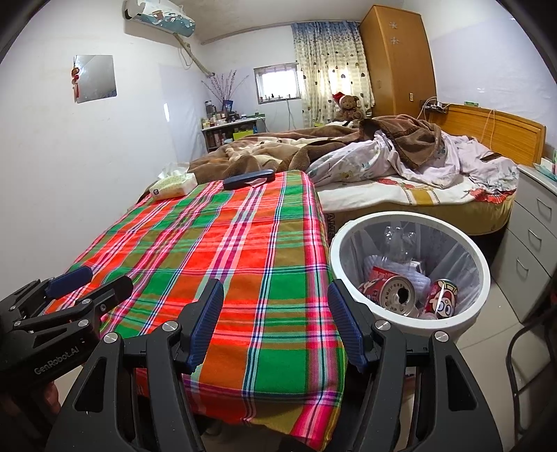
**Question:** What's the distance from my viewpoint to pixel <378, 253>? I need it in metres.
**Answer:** 0.351 metres.

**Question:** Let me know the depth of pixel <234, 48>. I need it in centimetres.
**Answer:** 204.6 centimetres.

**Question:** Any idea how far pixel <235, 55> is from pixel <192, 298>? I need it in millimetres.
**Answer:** 3056 millimetres.

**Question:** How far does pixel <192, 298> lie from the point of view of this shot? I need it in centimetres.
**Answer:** 24.3 centimetres.

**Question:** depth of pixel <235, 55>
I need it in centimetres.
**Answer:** 210.2 centimetres.

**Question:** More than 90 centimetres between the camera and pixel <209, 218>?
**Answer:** No.

